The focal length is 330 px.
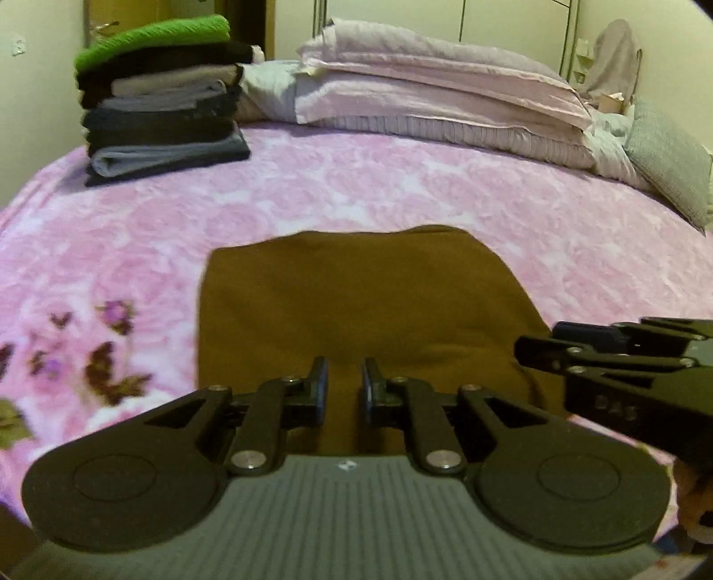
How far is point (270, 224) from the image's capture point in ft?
1.282

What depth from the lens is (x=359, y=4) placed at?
1.386 metres

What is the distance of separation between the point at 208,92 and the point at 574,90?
2.686ft

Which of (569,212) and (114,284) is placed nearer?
(114,284)

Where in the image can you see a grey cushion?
(669,161)

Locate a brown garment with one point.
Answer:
(356, 304)

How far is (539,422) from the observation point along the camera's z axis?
2.83 inches

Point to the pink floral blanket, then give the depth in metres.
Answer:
(445,188), 0.504 metres

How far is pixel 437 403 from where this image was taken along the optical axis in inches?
3.40

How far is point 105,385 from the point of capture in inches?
7.71

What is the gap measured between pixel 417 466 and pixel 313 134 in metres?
0.692

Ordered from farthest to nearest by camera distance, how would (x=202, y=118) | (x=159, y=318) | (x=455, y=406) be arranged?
1. (x=202, y=118)
2. (x=159, y=318)
3. (x=455, y=406)

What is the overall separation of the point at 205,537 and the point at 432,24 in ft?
7.222

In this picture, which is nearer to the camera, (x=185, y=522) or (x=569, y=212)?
(x=185, y=522)

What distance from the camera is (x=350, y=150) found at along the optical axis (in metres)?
0.588

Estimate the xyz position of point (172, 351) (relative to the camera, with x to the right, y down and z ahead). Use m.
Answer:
(-0.138, 0.047, 0.233)

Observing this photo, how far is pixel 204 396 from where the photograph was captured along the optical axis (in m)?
0.086

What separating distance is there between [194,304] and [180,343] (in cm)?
4.5

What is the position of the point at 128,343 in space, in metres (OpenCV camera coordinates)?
(-0.182, 0.044, 0.230)

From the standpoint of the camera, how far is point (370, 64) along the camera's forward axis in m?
0.588
